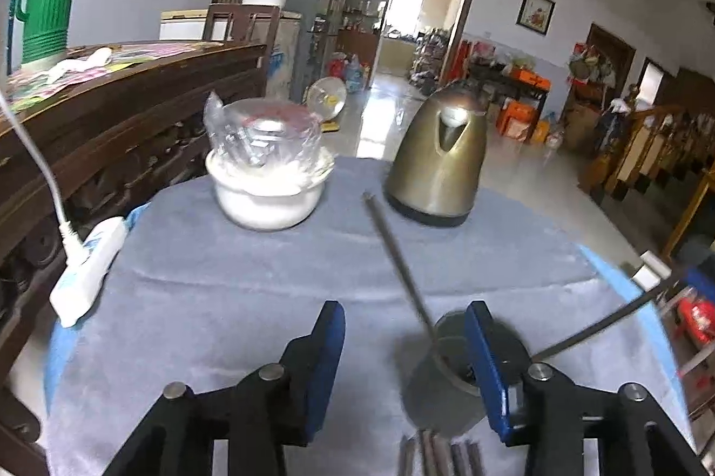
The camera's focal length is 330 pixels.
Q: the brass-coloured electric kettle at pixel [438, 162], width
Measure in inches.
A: About 5.3 inches.
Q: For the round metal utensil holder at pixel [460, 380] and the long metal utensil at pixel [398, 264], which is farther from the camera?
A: It would be the long metal utensil.
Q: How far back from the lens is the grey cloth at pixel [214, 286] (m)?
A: Its depth is about 0.326 metres.
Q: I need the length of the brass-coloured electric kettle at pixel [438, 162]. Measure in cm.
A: Best guess, 23.4 centimetres.
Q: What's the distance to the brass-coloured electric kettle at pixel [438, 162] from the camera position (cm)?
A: Maybe 49.3 centimetres.
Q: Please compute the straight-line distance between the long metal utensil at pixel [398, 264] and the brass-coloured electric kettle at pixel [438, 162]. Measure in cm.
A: Looks like 16.8 centimetres.
